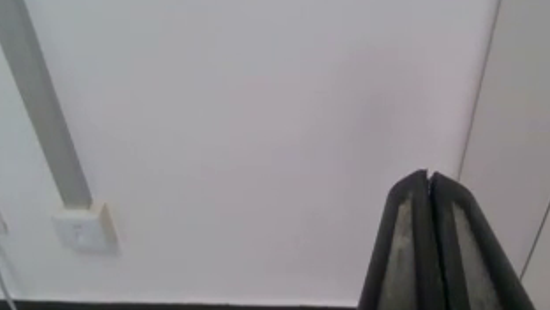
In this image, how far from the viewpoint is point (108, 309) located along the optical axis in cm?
89.5

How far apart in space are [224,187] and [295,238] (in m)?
0.123

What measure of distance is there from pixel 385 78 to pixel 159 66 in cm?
24.1

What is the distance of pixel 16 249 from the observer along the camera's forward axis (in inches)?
33.11

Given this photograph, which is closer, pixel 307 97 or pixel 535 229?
pixel 535 229

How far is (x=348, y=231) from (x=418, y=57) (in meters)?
0.269

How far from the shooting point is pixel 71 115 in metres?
0.704

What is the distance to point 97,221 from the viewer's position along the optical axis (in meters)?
0.768

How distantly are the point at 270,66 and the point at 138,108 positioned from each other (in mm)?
160

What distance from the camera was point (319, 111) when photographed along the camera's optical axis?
2.198 ft

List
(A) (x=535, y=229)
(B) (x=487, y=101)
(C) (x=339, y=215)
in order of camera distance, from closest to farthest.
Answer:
(A) (x=535, y=229) → (B) (x=487, y=101) → (C) (x=339, y=215)

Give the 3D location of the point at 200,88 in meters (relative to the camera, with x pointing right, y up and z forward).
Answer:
(-0.079, 0.070, 0.667)

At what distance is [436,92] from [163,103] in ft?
1.000

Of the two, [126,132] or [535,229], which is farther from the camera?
[126,132]

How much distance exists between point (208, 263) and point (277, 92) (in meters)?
0.297

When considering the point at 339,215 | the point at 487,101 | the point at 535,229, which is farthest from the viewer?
the point at 339,215

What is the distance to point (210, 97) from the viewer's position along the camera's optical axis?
67.3cm

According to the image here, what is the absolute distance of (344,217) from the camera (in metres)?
0.762

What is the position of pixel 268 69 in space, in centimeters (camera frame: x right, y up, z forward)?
(-0.5, 9.1, 64.5)

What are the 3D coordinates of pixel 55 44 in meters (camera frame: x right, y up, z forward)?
(-0.220, 0.110, 0.654)

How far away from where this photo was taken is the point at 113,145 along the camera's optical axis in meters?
0.723

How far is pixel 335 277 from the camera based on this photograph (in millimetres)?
833

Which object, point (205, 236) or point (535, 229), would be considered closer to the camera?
point (535, 229)
